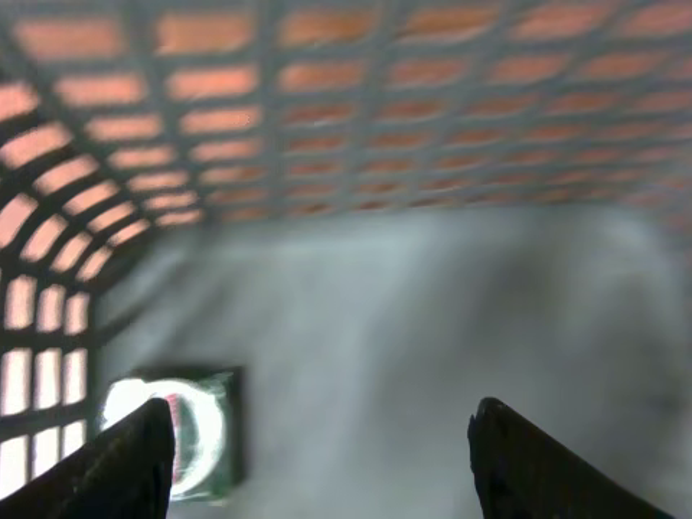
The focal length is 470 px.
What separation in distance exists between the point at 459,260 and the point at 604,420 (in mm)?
128

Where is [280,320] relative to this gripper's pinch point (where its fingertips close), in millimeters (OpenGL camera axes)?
(-32, -2, -178)

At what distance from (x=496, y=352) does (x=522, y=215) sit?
86 millimetres

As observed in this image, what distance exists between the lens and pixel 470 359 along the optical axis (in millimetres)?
284

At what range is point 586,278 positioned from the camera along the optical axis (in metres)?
0.302

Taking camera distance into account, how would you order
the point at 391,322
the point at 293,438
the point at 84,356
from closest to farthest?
1. the point at 84,356
2. the point at 293,438
3. the point at 391,322

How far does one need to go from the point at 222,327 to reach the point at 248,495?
9.2cm

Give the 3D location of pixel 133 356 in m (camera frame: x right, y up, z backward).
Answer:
(-0.119, -0.055, -0.255)

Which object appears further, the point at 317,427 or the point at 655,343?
the point at 655,343

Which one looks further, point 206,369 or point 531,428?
point 206,369

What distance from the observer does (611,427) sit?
28.7 centimetres

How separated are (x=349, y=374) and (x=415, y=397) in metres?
0.041

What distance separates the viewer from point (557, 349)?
292 mm

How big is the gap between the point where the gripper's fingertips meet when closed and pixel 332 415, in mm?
181

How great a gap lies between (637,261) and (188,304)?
0.281 m

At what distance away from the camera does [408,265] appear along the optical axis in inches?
11.36

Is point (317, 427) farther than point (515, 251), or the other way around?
point (515, 251)

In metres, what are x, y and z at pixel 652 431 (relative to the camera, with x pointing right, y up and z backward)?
(0.182, -0.103, -0.288)

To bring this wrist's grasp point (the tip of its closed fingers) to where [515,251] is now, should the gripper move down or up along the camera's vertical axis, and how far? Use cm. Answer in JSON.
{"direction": "up", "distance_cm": 3.9}

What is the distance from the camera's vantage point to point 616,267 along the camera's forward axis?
306 millimetres

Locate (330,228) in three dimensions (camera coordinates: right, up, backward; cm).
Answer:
(-0.9, 1.8, -28.0)

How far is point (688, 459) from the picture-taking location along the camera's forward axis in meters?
0.285

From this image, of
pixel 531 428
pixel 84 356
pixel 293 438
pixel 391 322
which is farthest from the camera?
pixel 391 322

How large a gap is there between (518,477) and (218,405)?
7.73 inches

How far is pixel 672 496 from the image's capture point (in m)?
0.278

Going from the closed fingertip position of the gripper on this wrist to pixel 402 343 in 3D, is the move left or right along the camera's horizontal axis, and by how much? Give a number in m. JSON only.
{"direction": "right", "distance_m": 0.040}

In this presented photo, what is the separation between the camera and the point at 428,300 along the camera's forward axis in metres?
0.288
